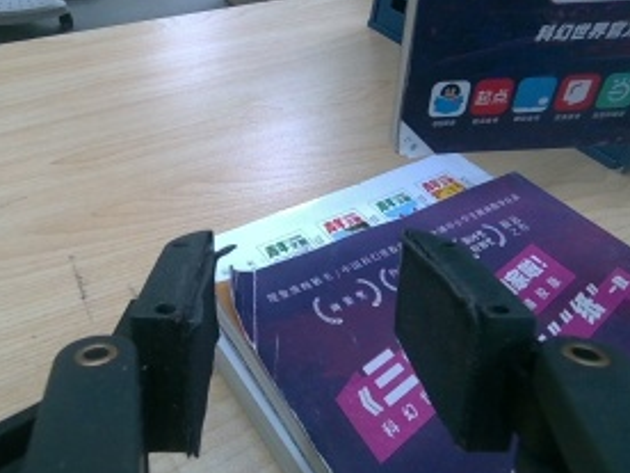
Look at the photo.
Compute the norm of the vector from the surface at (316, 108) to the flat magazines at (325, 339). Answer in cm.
21.8 cm.
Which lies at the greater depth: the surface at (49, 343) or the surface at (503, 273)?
The surface at (503, 273).
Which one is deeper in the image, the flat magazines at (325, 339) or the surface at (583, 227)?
The surface at (583, 227).
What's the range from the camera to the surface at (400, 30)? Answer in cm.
44.4 cm.
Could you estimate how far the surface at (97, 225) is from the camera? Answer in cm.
24.6 cm.
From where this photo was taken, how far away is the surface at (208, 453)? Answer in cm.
17.3 cm.
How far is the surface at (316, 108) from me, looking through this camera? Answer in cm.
35.6 cm.
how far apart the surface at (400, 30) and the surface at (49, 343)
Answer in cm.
38.2 cm.
